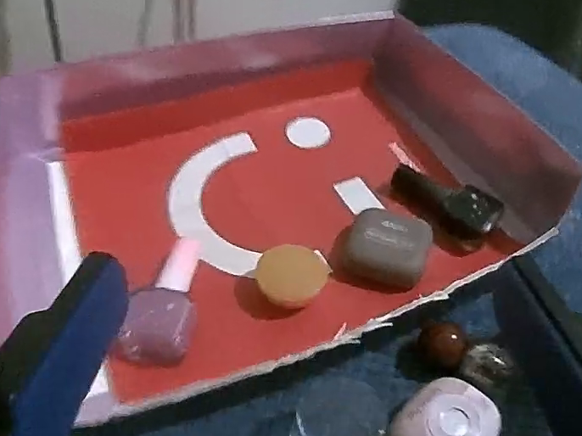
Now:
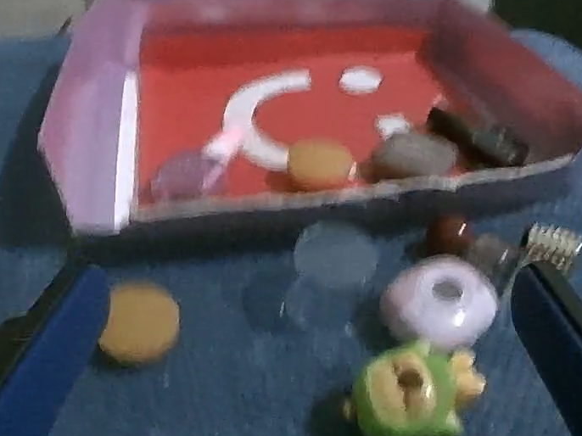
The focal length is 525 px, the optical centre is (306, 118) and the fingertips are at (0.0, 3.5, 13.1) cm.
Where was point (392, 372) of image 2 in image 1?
out of view
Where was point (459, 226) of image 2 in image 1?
[452, 334]
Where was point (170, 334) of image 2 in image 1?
out of view
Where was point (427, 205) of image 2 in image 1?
[418, 317]
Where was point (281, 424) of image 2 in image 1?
out of view
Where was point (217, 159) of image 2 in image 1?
[181, 290]
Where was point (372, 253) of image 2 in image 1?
[369, 388]
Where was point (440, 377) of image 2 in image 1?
out of view
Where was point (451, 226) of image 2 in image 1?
[445, 336]
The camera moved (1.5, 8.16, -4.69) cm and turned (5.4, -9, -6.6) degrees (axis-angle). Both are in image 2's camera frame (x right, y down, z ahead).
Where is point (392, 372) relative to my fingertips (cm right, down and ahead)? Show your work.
Match in image 1: out of view, so can't triangulate
Estimated depth: about 17.1 cm
Right of the camera: about 3.1 cm
Down from the camera: about 9.1 cm
From the fingertips = (right, down, depth) - fingertips = (3.1, 9.1, 17.1) - (0.0, 3.5, 13.1) = (3.1, 5.6, 4.0) cm
Between the fingers? no
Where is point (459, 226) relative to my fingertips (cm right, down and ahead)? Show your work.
Match in image 1: (452, 334)
Lens distortion: too large to triangulate
Estimated depth: about 25.5 cm
Right of the camera: about 7.8 cm
Down from the camera: about 5.5 cm
From the fingertips = (right, down, depth) - fingertips = (7.8, 5.5, 25.5) - (0.0, 3.5, 13.1) = (7.8, 2.0, 12.4) cm
Between the fingers? no
